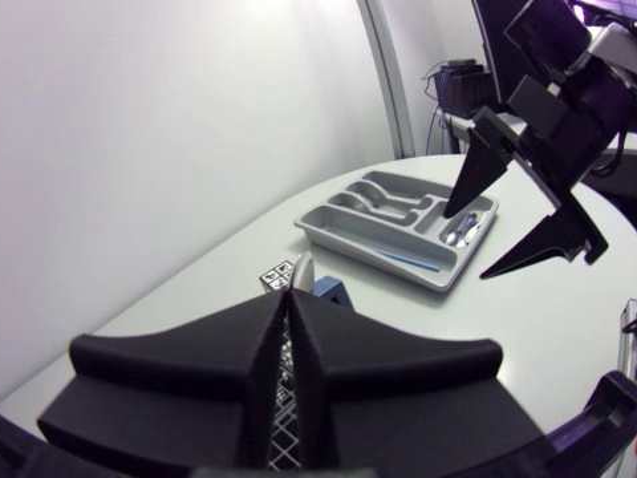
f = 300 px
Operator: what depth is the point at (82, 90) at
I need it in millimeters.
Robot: 431 mm
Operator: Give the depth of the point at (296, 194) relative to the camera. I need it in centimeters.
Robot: 96.2 cm
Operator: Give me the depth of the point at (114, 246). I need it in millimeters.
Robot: 577 mm
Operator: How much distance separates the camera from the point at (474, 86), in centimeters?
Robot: 104.7 cm
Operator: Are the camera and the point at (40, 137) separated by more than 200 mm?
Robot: yep
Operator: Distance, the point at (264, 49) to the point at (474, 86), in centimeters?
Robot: 89.3 cm
